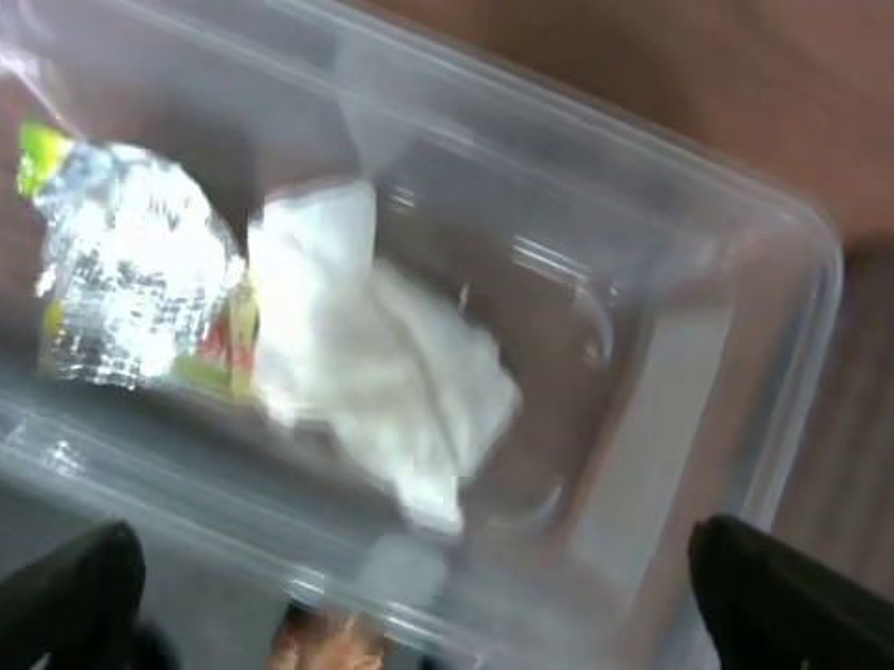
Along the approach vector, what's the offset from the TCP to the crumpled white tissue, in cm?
The crumpled white tissue: 12.0 cm.

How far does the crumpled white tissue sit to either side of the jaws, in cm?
Roughly 1.5 cm left for the crumpled white tissue.

